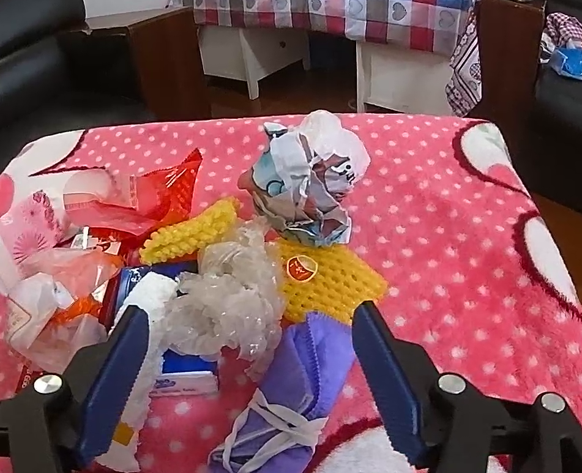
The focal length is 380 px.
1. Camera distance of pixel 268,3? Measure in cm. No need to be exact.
about 120 centimetres
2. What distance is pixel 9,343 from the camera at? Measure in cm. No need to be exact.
about 12 centimetres
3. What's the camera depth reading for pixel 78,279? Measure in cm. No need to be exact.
about 17 centimetres
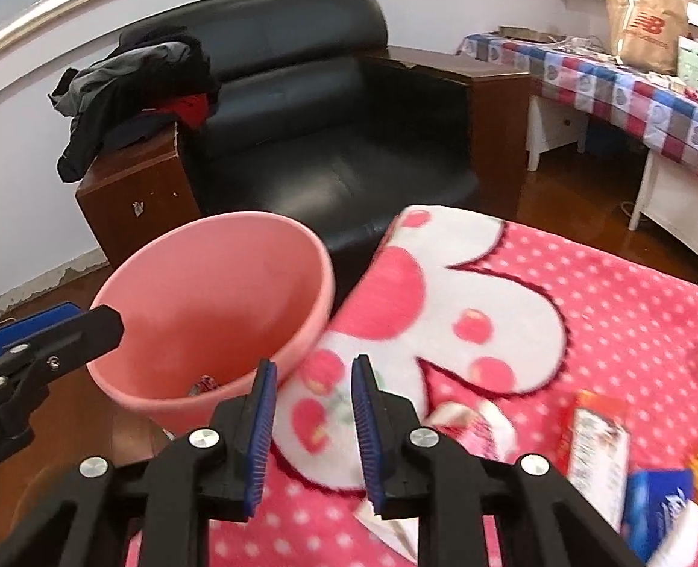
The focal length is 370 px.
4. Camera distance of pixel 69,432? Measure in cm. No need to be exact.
about 72 centimetres
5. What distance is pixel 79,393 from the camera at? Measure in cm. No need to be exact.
about 82 centimetres
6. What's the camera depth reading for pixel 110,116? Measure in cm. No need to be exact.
about 56 centimetres
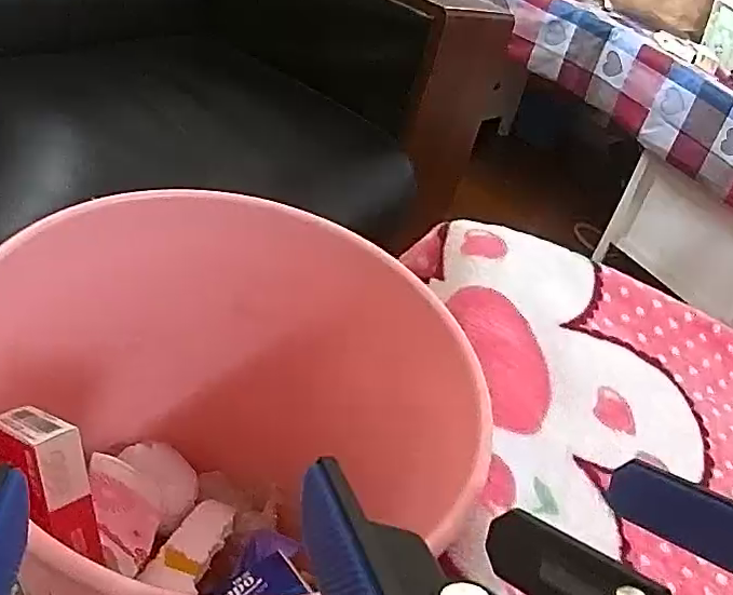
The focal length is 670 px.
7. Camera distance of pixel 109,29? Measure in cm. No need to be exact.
about 89 centimetres
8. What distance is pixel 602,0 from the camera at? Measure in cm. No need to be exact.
about 155 centimetres
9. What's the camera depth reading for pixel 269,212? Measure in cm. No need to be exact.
about 34 centimetres
